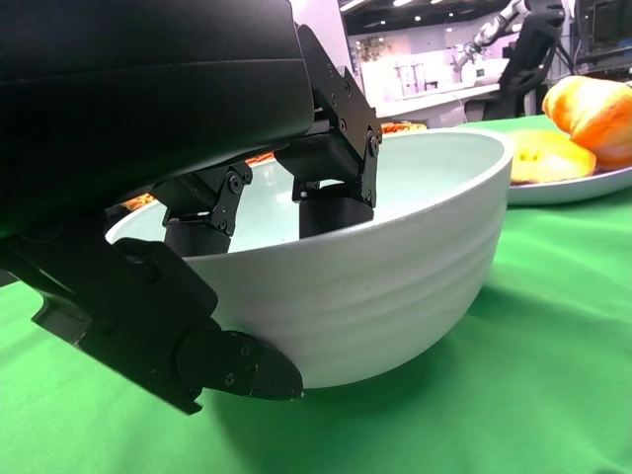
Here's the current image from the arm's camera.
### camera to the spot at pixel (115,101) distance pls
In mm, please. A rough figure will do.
67 mm

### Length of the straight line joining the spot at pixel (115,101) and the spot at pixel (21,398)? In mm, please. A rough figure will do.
261 mm

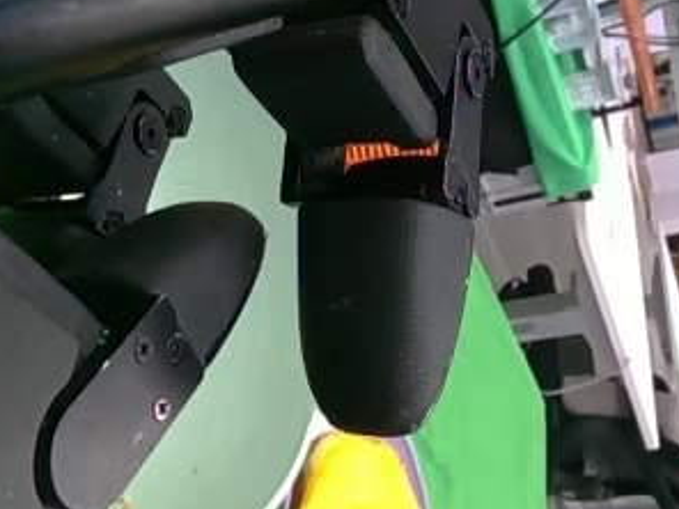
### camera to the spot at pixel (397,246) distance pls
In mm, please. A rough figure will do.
127 mm

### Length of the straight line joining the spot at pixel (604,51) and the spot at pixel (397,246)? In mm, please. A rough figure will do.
1129 mm

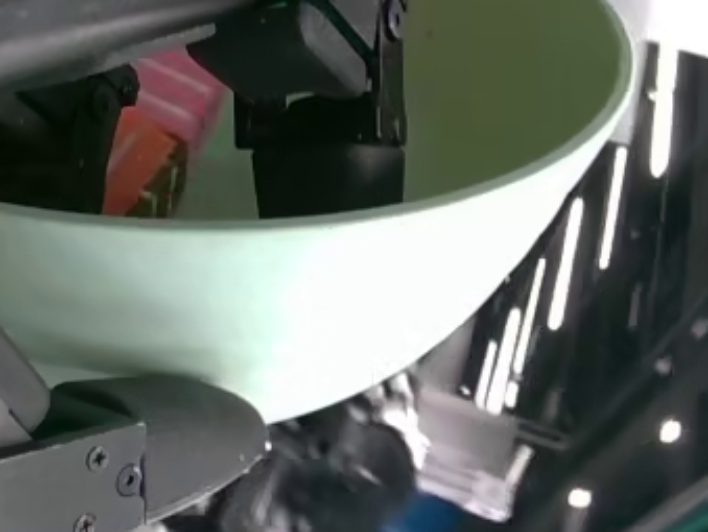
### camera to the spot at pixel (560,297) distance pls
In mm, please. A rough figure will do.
5704 mm

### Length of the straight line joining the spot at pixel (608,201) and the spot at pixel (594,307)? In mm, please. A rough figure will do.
750 mm

